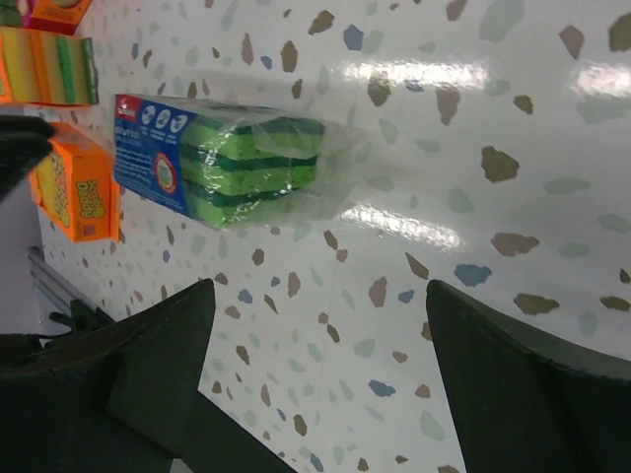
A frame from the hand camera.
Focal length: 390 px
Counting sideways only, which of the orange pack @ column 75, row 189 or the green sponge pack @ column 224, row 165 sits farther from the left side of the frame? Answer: the green sponge pack
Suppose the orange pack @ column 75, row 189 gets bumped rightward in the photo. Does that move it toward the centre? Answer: yes
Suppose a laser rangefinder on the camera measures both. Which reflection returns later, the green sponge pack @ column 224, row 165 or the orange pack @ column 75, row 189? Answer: the orange pack
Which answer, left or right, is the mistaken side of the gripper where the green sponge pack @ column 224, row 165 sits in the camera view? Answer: right
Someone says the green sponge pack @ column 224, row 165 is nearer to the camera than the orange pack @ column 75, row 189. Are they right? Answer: yes
